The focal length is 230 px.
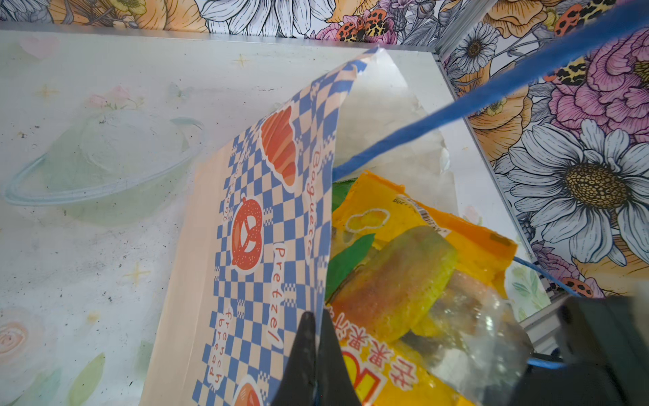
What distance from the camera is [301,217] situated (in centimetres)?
11.3

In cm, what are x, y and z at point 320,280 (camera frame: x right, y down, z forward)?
(0.2, 3.0, 8.7)

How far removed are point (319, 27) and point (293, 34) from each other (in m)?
0.069

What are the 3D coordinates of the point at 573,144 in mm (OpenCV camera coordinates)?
(584, -108, 515)

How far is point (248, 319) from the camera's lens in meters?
0.135

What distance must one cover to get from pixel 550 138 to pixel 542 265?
1.009 ft

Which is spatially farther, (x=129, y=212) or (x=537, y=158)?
(x=537, y=158)

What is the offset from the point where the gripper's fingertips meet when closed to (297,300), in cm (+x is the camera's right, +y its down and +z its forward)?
(-0.8, -0.6, 1.1)

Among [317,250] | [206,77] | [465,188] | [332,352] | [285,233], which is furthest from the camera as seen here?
[465,188]

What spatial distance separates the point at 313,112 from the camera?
0.383 feet

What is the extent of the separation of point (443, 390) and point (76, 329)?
0.419 meters

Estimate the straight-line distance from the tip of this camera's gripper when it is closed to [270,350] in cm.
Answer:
3.8

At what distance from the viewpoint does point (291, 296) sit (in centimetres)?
10.9

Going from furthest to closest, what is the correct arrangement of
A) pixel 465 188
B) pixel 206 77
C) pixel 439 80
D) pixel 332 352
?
pixel 439 80, pixel 465 188, pixel 206 77, pixel 332 352

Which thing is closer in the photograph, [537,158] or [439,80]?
[537,158]

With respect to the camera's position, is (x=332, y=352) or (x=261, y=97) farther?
(x=261, y=97)

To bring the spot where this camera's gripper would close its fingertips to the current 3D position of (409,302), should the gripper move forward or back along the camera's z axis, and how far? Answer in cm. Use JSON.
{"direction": "forward", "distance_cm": 2.3}

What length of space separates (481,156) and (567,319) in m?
0.670

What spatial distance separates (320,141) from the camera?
0.105 metres

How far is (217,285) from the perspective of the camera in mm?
171

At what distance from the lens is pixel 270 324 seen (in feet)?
0.392

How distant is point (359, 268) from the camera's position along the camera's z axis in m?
0.141

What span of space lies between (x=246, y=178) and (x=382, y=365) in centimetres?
13.4

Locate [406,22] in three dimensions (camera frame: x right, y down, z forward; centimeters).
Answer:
(25.7, -45.6, 64.3)

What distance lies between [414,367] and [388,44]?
0.793 m

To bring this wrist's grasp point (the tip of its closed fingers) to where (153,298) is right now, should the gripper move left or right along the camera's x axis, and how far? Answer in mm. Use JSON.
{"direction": "left", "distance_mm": 230}

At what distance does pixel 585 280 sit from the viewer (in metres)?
0.533
